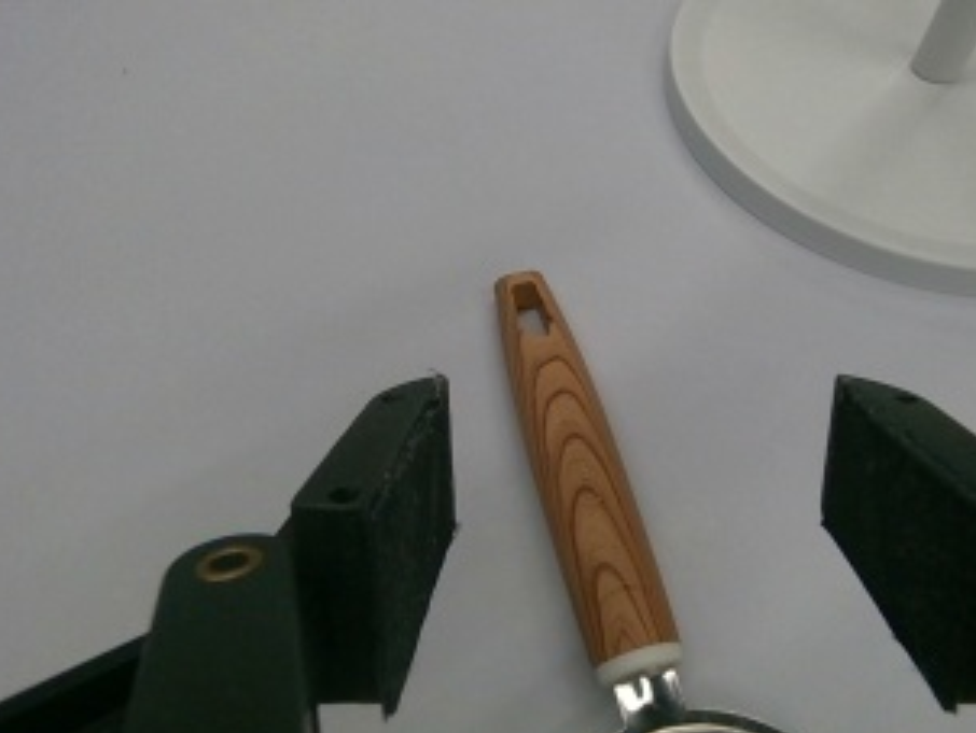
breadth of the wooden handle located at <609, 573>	2 cm
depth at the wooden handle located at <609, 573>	16 cm
